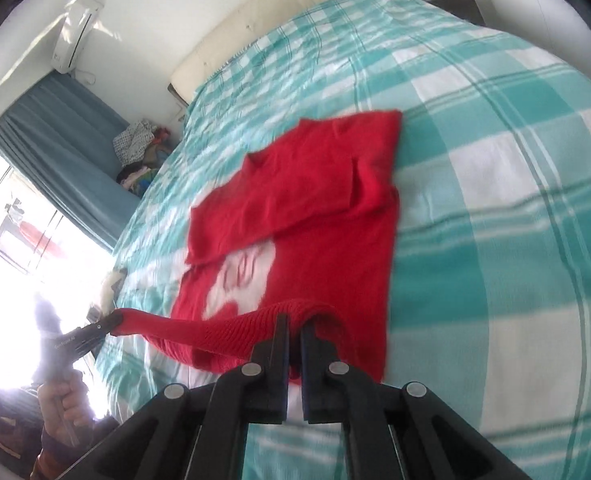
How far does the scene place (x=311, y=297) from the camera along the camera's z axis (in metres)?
0.212

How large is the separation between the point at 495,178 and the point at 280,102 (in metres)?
0.653

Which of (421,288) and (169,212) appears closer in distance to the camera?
(421,288)

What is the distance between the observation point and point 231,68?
124.9cm

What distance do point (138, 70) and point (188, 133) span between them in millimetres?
1059

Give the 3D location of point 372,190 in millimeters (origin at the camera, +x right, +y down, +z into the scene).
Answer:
(74, -48, 229)

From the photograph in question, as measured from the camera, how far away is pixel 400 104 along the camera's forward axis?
0.275m

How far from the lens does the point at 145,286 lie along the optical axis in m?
0.532

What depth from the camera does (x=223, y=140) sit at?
2.527 ft

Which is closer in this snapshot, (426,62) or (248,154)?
(426,62)

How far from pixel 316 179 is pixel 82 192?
214.2 cm

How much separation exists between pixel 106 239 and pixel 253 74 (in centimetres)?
172.9

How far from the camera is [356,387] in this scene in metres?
0.065

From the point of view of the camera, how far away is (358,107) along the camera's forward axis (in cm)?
33.4

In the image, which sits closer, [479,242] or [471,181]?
[479,242]

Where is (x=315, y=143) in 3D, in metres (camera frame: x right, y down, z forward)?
(0.028, -0.137, 0.335)

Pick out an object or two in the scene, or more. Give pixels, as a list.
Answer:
- blue curtain (59,127)
- hem (217,326)

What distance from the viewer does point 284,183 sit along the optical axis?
0.335 m
